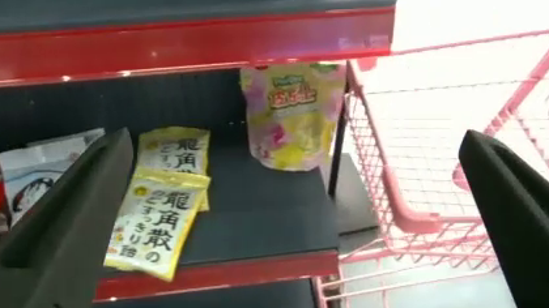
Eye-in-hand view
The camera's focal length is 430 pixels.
Now find how far the surface at [373, 303] is from the cart near [420, 221]. Roughly 669 millimetres.
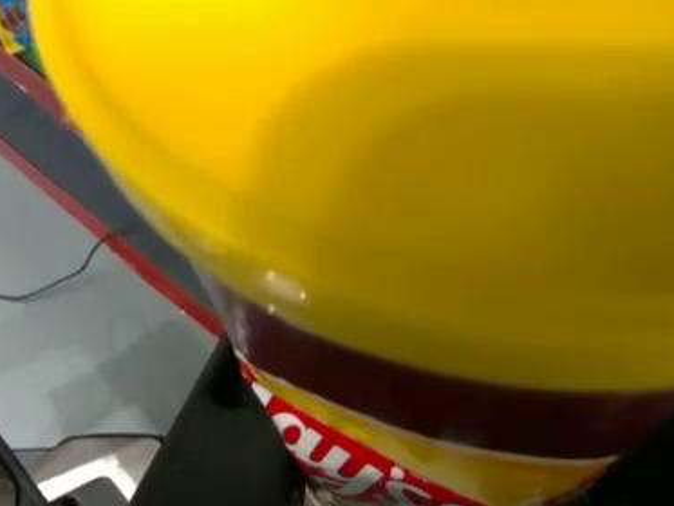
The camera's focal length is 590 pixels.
Now find how far the surface at [174, 304] is from the surface at [125, 293]. Roughly 110 millimetres.
